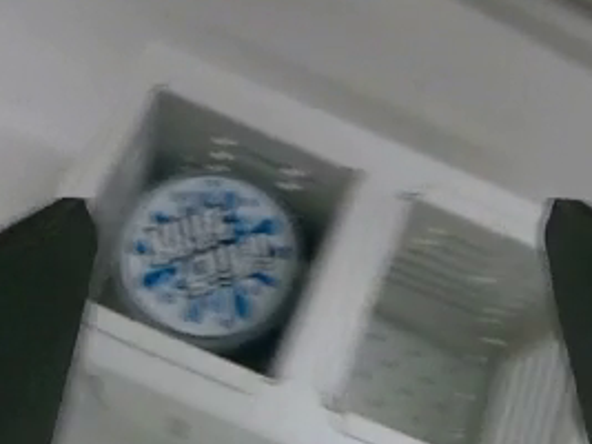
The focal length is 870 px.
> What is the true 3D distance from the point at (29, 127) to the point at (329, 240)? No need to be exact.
About 201 mm.
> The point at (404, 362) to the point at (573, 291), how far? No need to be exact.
About 260 mm.
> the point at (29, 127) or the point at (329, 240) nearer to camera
The point at (329, 240).
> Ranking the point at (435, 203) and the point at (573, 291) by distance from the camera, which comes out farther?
The point at (435, 203).
